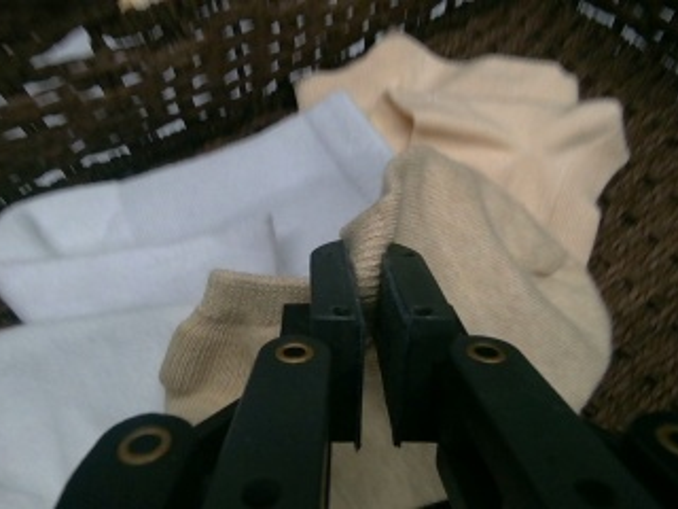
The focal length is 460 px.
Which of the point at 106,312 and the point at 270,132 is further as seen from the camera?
the point at 270,132

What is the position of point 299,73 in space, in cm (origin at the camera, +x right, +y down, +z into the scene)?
(-1.8, -8.2, 20.7)

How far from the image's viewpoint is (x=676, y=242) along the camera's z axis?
191 millimetres

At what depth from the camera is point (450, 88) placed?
0.206 metres

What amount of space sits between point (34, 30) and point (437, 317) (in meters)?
0.142

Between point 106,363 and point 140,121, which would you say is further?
point 140,121

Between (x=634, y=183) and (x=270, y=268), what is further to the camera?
(x=634, y=183)

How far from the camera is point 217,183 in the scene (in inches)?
6.94

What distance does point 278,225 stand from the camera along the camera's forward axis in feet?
0.548

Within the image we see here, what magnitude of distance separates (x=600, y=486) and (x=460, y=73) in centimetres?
19.9

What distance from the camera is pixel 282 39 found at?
0.611 feet

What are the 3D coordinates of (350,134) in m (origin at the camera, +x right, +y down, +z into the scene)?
(0.004, -0.047, 0.182)

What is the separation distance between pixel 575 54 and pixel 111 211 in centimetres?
23.4

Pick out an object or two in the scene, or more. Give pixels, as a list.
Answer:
- beige sock (456,227)

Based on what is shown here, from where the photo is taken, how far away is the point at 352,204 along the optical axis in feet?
0.558

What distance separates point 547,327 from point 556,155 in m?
0.078

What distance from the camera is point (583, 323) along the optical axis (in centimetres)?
15.2

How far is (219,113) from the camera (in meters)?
0.199
